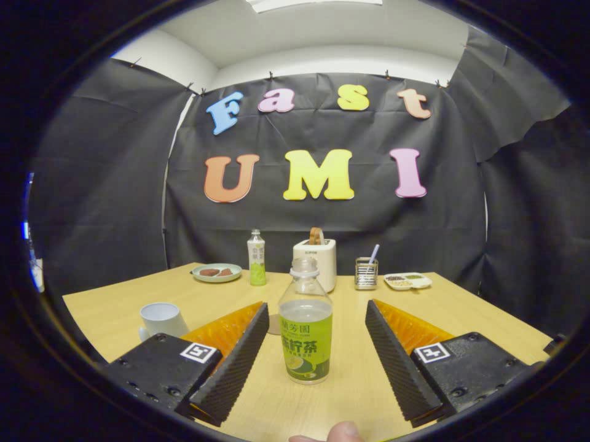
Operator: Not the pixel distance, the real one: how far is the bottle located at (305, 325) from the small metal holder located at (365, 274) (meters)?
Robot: 0.466m
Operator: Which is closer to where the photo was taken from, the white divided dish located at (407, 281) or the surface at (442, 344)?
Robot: The surface at (442, 344)
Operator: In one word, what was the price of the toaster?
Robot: Unknown
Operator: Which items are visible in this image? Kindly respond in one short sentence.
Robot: Bottles, a cup, a plate, a toaster, a wire holder, a divided dish, a table, colourful letters and a gripper are visible.
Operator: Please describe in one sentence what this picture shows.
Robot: A two-jawed gripper is positioned over a pale wooden table holding various items, with colourful letters displayed on a black curtain behind it.
